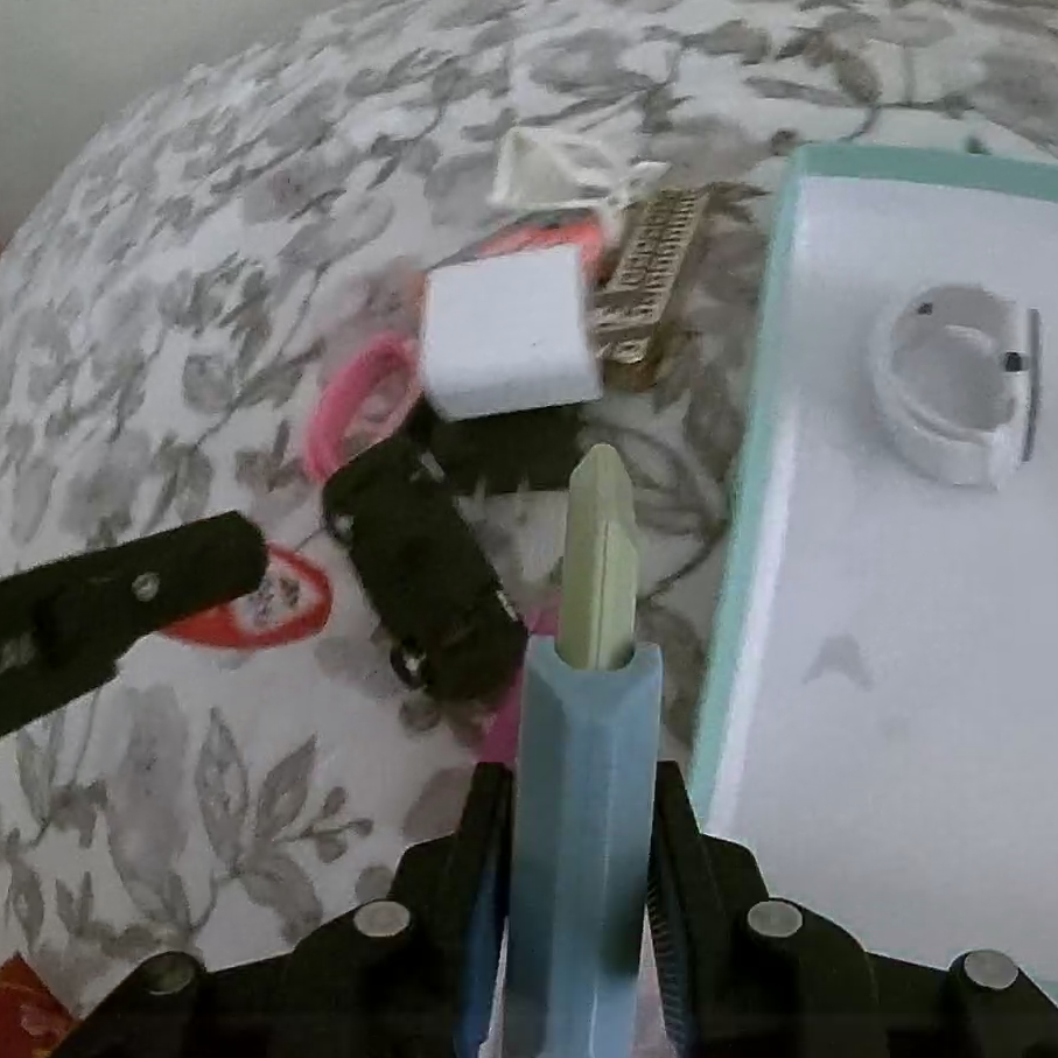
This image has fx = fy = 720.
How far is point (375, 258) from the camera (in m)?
0.281
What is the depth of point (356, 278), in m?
0.281
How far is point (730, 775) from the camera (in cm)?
16.5
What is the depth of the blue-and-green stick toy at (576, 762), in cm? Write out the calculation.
True size: about 2.0 cm
Edges: (517, 758), (655, 769)
Size in pixels = sqrt((655 - 517)^2 + (769 - 758)^2) = 138 px
Depth = focal length * true size / size in pixels = 720 * 2.0 / 138 = 10.4 cm
